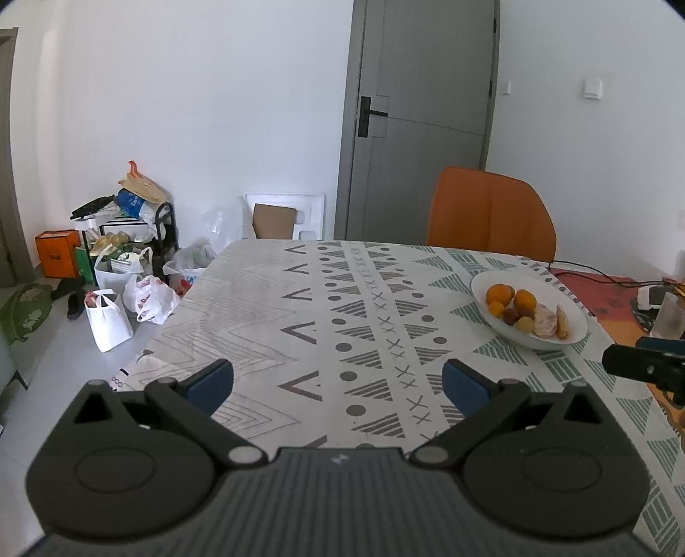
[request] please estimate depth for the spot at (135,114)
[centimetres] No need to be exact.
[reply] 141 cm
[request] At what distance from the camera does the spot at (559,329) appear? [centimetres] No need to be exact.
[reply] 38 cm
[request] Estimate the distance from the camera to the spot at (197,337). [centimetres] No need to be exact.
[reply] 35 cm
